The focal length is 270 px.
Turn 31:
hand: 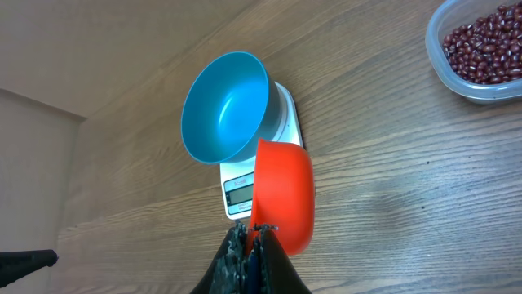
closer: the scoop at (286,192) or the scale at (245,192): the scoop
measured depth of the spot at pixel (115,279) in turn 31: 0.59 m
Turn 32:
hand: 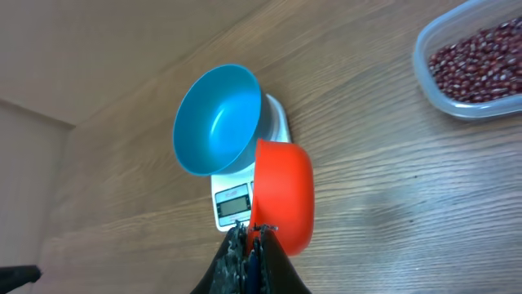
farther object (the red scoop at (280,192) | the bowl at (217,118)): the bowl
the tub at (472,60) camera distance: 0.27 m
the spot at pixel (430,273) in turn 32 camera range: 0.27 m
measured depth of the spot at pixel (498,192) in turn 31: 0.26 m
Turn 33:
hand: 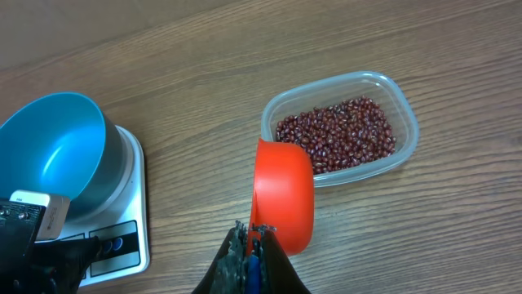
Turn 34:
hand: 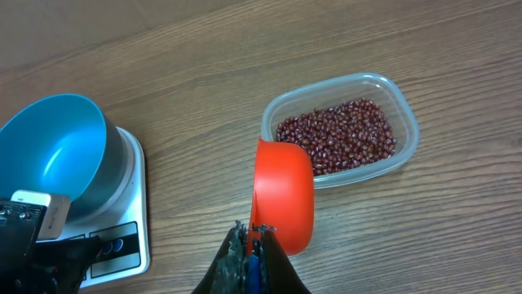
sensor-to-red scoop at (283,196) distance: 0.12 m
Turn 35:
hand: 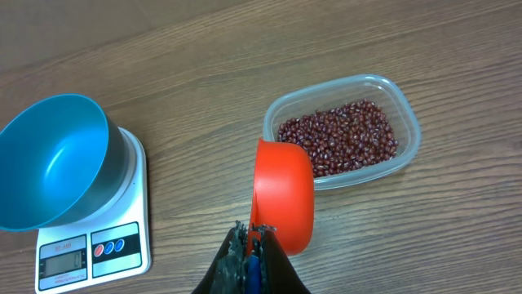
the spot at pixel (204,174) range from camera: 0.37 m
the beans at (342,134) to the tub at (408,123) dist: 0.07 m
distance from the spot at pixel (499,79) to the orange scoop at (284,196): 0.40 m
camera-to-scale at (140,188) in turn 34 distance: 0.35 m
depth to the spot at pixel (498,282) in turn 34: 0.27 m
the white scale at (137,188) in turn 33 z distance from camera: 0.35 m
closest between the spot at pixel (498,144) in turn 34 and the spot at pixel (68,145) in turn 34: the spot at pixel (498,144) in turn 34
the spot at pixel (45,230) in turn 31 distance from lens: 0.80 m
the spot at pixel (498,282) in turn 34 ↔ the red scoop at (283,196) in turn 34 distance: 0.30 m
